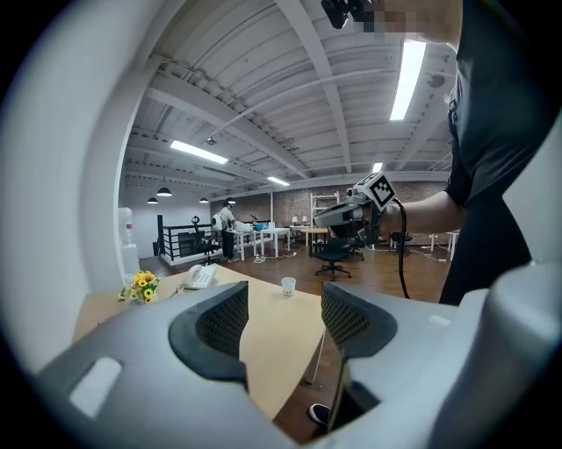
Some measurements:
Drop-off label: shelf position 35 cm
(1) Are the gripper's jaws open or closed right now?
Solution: The gripper is open, with a clear gap between its two jaws.
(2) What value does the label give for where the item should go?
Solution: The label gives a shelf position of 35 cm.
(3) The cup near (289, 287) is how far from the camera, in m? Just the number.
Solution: 0.62
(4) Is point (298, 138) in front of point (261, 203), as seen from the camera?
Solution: yep
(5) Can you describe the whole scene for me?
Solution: A gripper with dark, ridged fingers reaches over a light wooden table holding a small cup, a white telephone and some yellow flowers. A person in dark clothes stands on the right, holding a device with a black-and-white square marker on it. Behind them is a large room with desks, office chairs, a brick wall and long ceiling lights.
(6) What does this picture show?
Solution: It shows a wide-angle view from a gripper over a wooden table in an open office-like room, with a person standing close by on the right.
